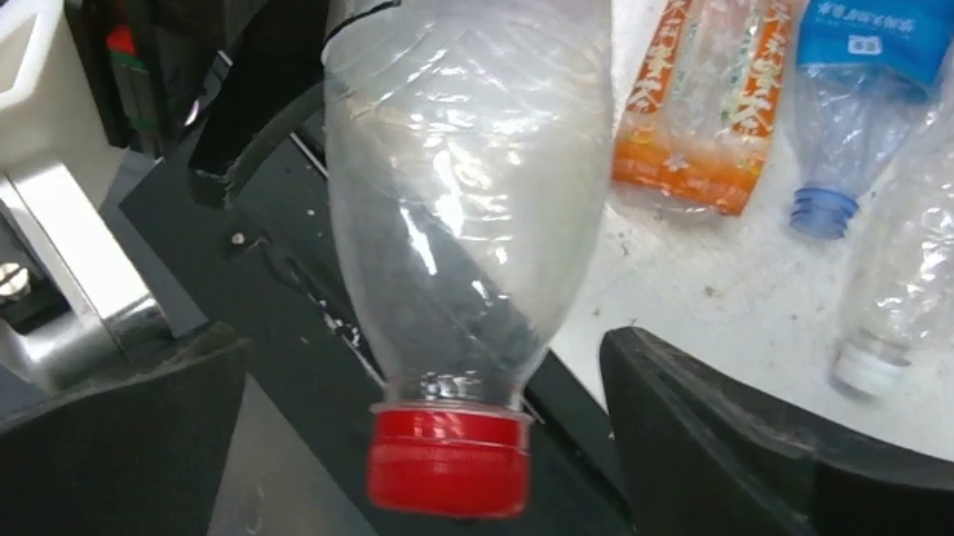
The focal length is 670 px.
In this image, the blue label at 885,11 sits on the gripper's right.
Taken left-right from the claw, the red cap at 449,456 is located 0.2 inches to the right.
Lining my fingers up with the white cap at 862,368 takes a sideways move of 9.6 inches to the right.
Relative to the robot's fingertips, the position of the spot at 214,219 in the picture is higher.
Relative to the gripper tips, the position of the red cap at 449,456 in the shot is lower.
